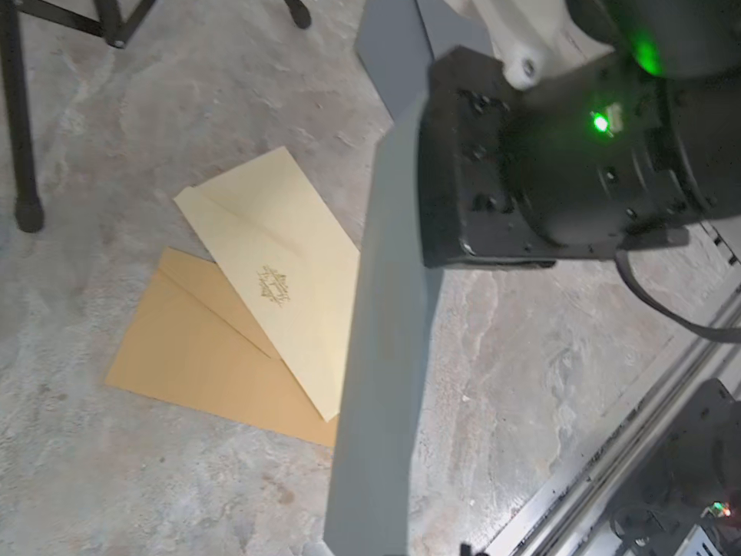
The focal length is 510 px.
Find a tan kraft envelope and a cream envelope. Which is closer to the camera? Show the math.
Tan kraft envelope: at (200, 359), depth ≈ 39.8 cm
Cream envelope: at (262, 219), depth ≈ 44.8 cm
Depths: 39.8 < 44.8
Answer: tan kraft envelope
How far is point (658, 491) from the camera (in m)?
0.484
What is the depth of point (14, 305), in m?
0.368
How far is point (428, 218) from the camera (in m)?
0.174
